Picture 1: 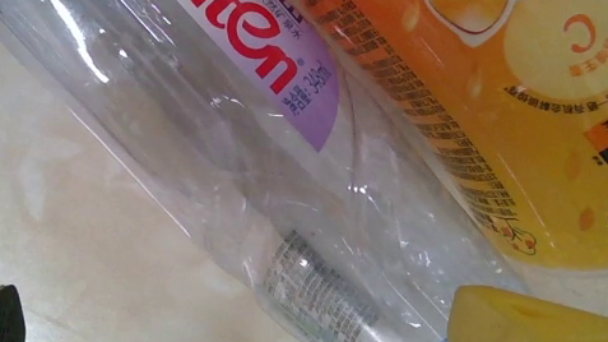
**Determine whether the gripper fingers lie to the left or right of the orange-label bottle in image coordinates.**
Left.

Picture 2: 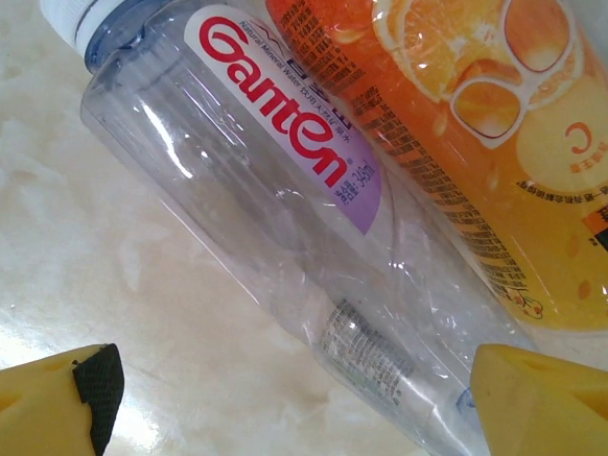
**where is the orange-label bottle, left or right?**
Right.

